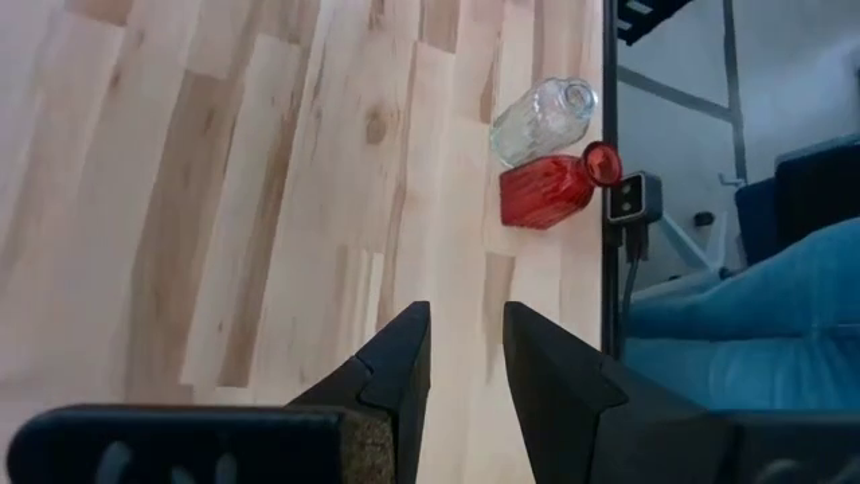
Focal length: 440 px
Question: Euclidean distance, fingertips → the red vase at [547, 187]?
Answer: 27.3 centimeters

